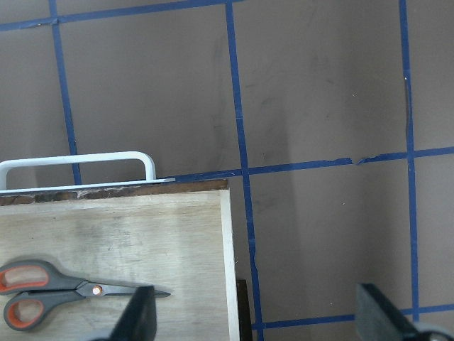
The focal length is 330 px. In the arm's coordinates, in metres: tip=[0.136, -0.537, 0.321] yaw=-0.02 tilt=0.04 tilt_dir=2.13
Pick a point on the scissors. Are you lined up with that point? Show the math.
Scissors: at (51, 289)
Where the gripper would land: (242, 197)
Offset right in the picture ≈ -0.213 m
Offset up in the picture ≈ -0.080 m
Picture right, in the arm's axes = (cos(yaw), sin(yaw)) = (cos(-0.02), sin(-0.02)) = (1.000, -0.020)
Picture up, in the arm's axes = (-sin(yaw), cos(yaw)) = (0.020, 1.000)
Move = offset right × picture right + offset up × picture up = -0.213 × (1.000, -0.020) + (-0.080) × (0.020, 1.000) = (-0.215, -0.076) m
Target = tip + move = (0.136, -0.537) + (-0.215, -0.076) = (-0.079, -0.613) m
Length of the move = √((-0.215)² + (-0.076)²) = 0.228 m
Lined up (within 0.02 m)? 0.228 ≥ 0.02, so no
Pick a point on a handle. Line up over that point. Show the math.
Handle: at (32, 273)
Where the gripper would land: (242, 197)
Offset right in the picture ≈ -0.235 m
Offset up in the picture ≈ -0.063 m
Picture right, in the arm's axes = (cos(yaw), sin(yaw)) = (cos(-0.02), sin(-0.02)) = (1.000, -0.020)
Picture up, in the arm's axes = (-sin(yaw), cos(yaw)) = (0.020, 1.000)
Move = offset right × picture right + offset up × picture up = -0.235 × (1.000, -0.020) + (-0.063) × (0.020, 1.000) = (-0.236, -0.058) m
Target = tip + move = (0.136, -0.537) + (-0.236, -0.058) = (-0.100, -0.595) m
Length of the move = √((-0.236)² + (-0.058)²) = 0.243 m
Lined up to begin with (within 0.02 m)? 0.243 ≥ 0.02, so no
